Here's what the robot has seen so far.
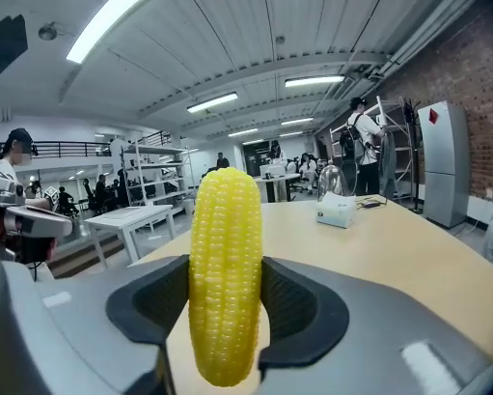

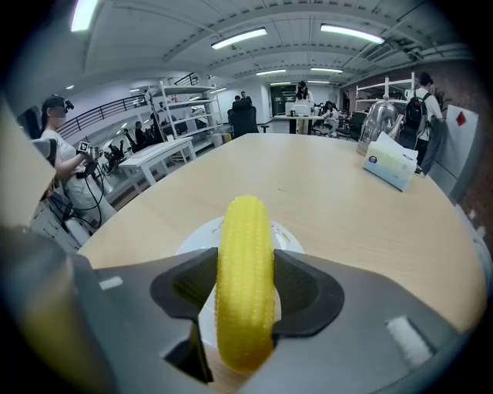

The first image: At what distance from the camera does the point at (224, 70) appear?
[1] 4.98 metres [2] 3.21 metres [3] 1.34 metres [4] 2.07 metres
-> 4
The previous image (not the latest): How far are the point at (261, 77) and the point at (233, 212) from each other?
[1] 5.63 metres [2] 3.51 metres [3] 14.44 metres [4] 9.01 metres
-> 2
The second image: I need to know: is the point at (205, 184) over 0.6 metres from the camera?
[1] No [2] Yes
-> 1
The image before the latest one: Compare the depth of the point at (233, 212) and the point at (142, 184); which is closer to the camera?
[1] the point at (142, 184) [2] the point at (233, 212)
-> 2
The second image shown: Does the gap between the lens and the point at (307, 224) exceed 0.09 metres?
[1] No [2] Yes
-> 2
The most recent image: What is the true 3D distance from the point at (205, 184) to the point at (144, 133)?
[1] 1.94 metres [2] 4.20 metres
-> 2
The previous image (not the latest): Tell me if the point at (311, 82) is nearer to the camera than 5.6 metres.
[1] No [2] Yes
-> 2
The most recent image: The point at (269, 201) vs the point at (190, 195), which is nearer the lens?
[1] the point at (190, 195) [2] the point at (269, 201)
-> 2
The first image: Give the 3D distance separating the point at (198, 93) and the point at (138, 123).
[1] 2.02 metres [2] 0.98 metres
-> 1
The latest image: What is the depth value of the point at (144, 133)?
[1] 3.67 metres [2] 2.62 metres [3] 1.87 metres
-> 2
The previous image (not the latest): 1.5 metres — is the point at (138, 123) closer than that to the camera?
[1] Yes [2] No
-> 2
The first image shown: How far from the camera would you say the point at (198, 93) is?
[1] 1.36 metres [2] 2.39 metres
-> 2
